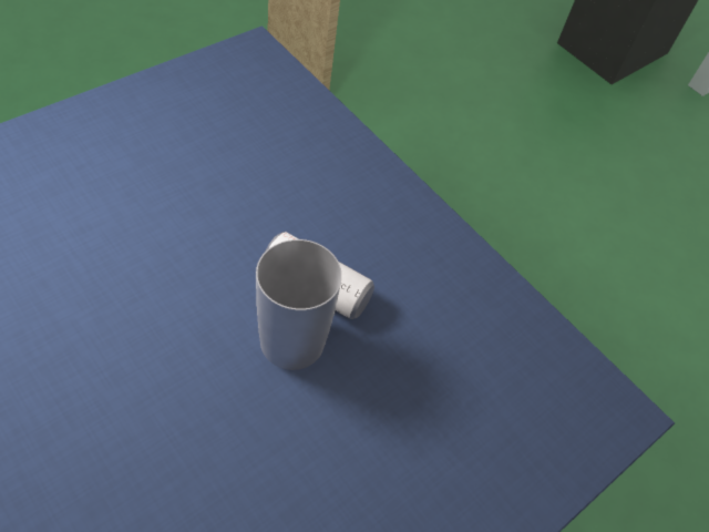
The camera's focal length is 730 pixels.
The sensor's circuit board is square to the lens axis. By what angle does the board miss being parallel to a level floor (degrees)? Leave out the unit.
36
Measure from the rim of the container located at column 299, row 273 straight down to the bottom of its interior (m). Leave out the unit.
0.136
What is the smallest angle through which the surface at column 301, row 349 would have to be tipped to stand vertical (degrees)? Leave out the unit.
3
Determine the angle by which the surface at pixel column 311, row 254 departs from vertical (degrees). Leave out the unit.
1
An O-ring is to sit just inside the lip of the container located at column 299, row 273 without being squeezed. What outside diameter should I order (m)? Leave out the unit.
0.086
